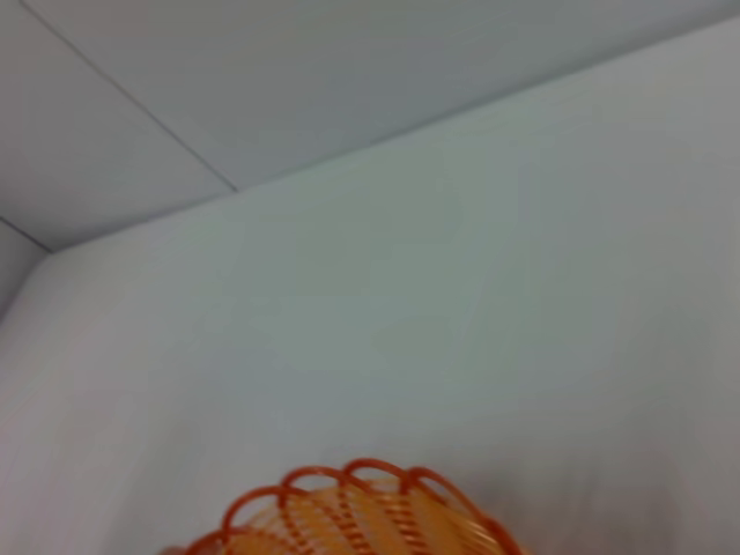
Seen from the camera, the spot at [261, 161] lies at a depth of 55.0 cm.
Seen from the camera, the spot at [320, 150] lies at a depth of 51.4 cm.
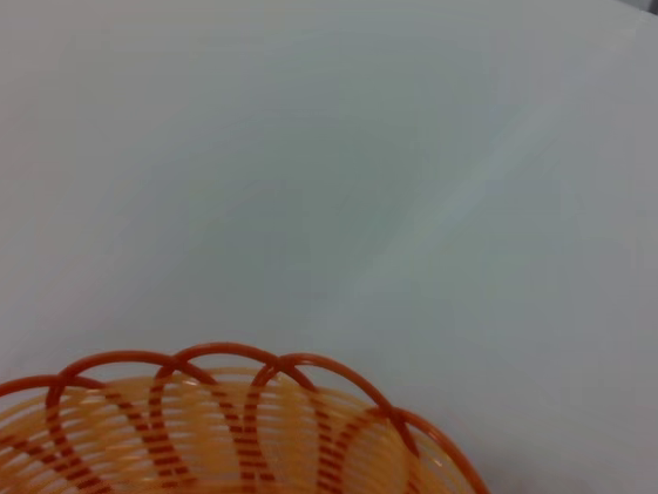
Seen from the camera, the spot at [290, 130] lies at a depth of 33.3 cm.
Seen from the camera, the spot at [11, 473] lies at a depth of 21.6 cm.
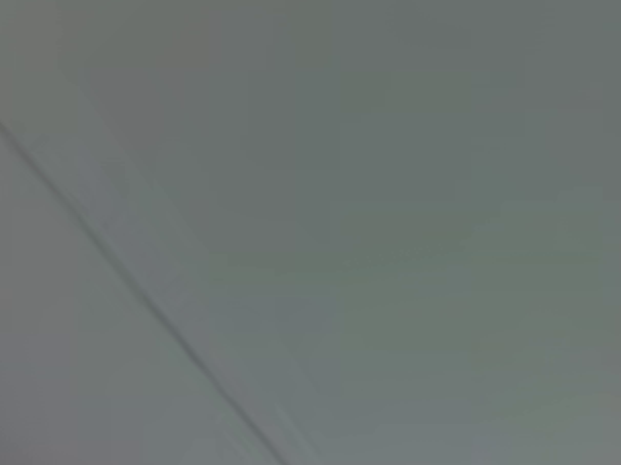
Seen from the camera, the spot at [1, 287] lies at a depth of 74.2 cm.
Seen from the camera, the spot at [146, 103] lies at a depth of 56.6 cm.
